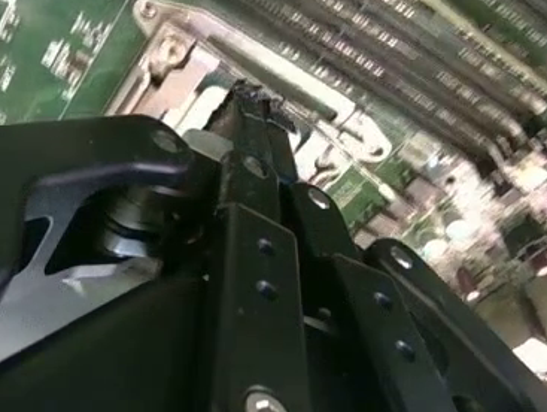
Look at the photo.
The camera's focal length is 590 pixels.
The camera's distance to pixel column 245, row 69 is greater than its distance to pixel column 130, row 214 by 86 millimeters.
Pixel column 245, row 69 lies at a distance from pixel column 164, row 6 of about 33 millimeters.
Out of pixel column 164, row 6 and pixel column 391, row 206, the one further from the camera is pixel column 391, row 206.
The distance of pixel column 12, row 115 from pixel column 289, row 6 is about 106 millimeters.
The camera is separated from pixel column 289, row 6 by 179 millimeters.
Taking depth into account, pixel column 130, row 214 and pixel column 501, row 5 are 137 millimeters apart.
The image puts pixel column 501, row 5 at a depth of 182 millimeters.
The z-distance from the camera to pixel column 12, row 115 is 203 millimeters.
